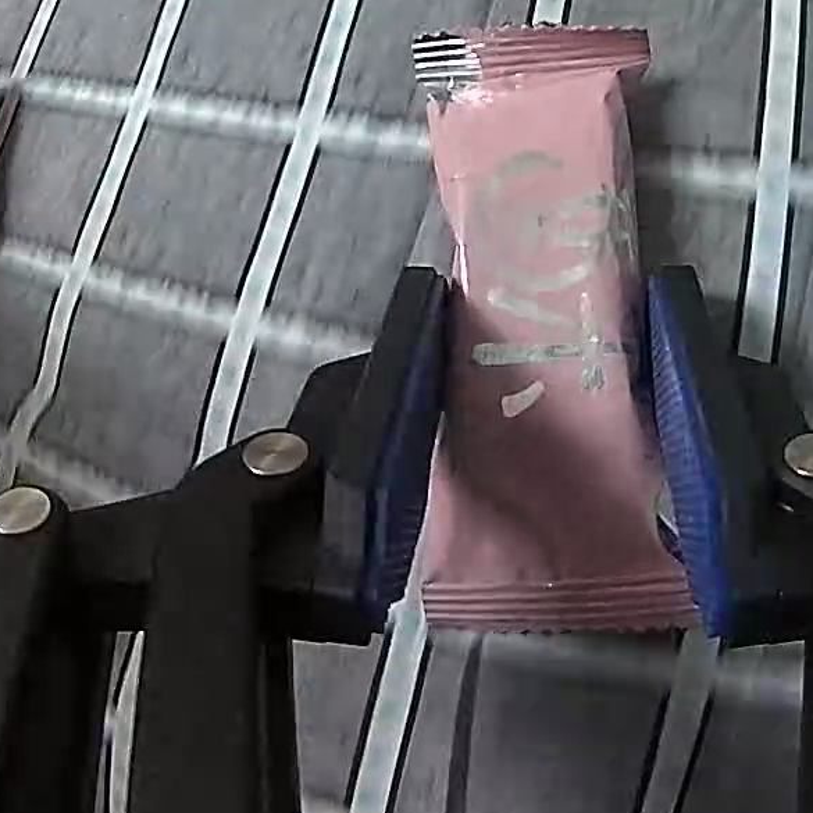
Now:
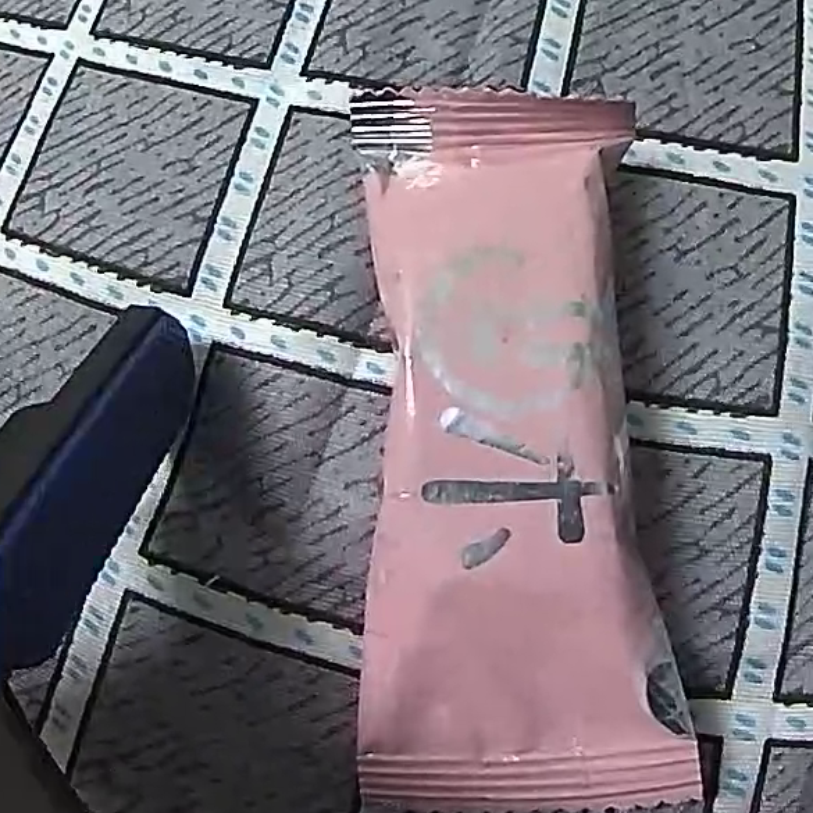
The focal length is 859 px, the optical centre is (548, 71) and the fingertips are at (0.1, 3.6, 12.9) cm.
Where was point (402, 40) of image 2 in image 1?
[409, 72]
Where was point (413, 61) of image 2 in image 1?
[419, 86]
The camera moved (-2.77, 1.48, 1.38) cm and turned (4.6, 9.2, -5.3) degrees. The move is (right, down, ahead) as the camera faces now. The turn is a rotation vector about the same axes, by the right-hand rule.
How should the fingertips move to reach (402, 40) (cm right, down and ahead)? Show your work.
Same point in image 1: (409, 72)
Lens distortion: small
Without the rotation = (409, 72) rotated by (-4.6, -9.2, 5.3) degrees = (259, 123)
Disparity in x = 259 - 402 = -143 px
Pixels from centre = 259 - 548 = -289 px
Depth = (focal length * move right - pixels from centre * move ahead) / disparity = (859 * (-2.77) - (-289) * 1.38) / (-143) = (-2379.43 - (-398.82)) / (-143) = -1980.61 / (-143) = 13.9 cm
Right of the camera = (x - centre x) * depth / focal length = (402 - 548) * 13.9 / 859 = -2.4 cm
Down from the camera = (y - centre y) * depth / focal length = (40 - 71) * 13.9 / 859 = -0.5 cm
From the fingertips = (right, down, depth) - fingertips = (-2.4, -0.5, 13.9) - (0.1, 3.6, 12.9) = (-2.5, -4.1, 1.0) cm
If I closed now, would that point be between the fingertips? no
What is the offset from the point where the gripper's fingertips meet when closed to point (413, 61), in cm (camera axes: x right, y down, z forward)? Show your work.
Same point in image 1: (419, 86)
Lens distortion: small
Without the rotation = (419, 86) rotated by (-4.6, -9.2, 5.3) degrees = (268, 138)
Disparity in x = 268 - 413 = -145 px
Pixels from centre = 268 - 548 = -280 px
Depth = (focal length * move right - pixels from centre * move ahead) / disparity = (859 * (-2.77) - (-280) * 1.38) / (-145) = (-2379.43 - (-386.4)) / (-145) = -1993.03 / (-145) = 13.7 cm
Right of the camera = (x - centre x) * depth / focal length = (413 - 548) * 13.7 / 859 = -2.2 cm
Down from the camera = (y - centre y) * depth / focal length = (61 - 71) * 13.7 / 859 = -0.2 cm
From the fingertips = (right, down, depth) - fingertips = (-2.2, -0.2, 13.7) - (0.1, 3.6, 12.9) = (-2.3, -3.8, 0.8) cm
If I closed now, would that point be between the fingertips? no
